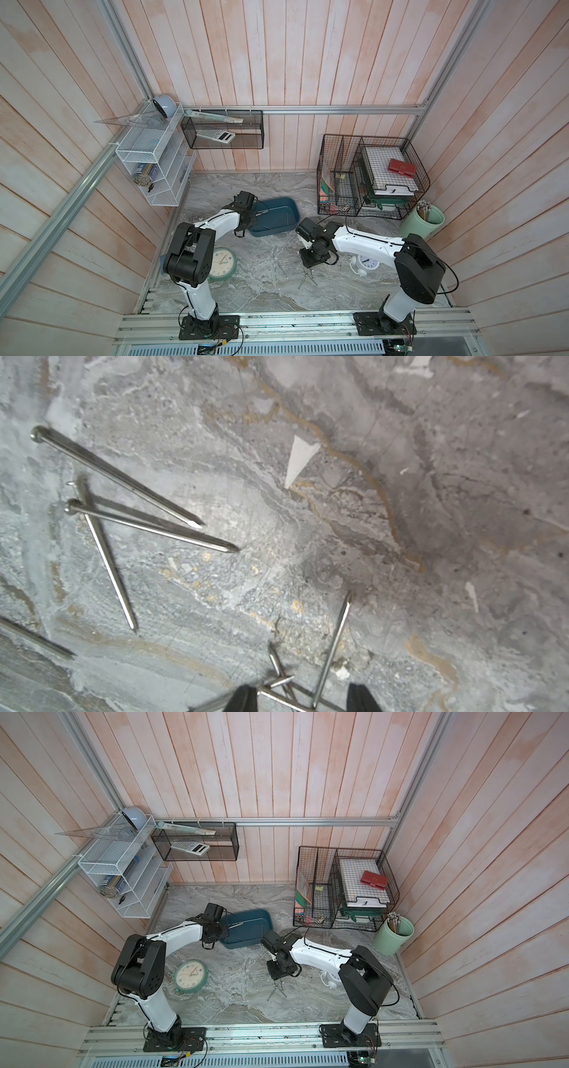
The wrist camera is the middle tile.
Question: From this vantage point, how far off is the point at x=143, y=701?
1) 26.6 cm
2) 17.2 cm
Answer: 2)

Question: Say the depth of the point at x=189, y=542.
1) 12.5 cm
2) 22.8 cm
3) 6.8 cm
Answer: 1)

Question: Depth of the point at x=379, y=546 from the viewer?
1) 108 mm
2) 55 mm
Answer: 1)

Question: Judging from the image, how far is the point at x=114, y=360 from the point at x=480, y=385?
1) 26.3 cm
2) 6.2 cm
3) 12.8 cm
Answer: 3)

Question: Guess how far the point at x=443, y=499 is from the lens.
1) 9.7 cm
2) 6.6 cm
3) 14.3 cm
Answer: 1)

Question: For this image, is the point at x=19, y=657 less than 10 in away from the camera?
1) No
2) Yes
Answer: 2)

